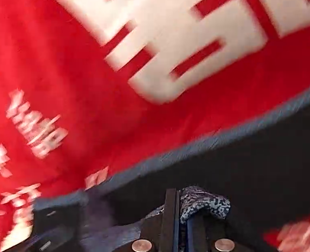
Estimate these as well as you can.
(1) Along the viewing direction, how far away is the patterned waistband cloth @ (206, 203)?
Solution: 3.9 in
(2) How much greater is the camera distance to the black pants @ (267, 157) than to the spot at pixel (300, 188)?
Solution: 1.6 in
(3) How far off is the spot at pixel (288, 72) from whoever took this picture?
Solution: 10.3 in
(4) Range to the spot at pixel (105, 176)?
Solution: 19.7 in
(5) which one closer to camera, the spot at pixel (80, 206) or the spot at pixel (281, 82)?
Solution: the spot at pixel (281, 82)
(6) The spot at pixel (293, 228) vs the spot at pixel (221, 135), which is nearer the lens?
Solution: the spot at pixel (293, 228)
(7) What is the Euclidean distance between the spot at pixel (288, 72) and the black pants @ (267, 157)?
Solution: 4.2 in
